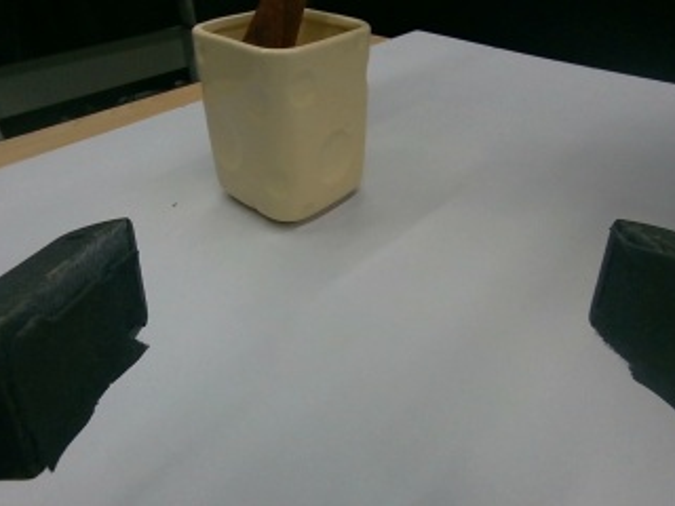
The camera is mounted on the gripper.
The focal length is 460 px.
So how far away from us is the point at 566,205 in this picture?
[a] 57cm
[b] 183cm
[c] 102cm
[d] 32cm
d
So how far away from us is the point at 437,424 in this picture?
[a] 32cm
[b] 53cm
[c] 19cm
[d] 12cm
c
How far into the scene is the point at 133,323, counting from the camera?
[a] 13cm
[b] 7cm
b
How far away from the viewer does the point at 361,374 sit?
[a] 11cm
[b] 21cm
b
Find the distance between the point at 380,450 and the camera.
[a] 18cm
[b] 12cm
a
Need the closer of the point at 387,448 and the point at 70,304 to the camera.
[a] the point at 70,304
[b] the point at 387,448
a
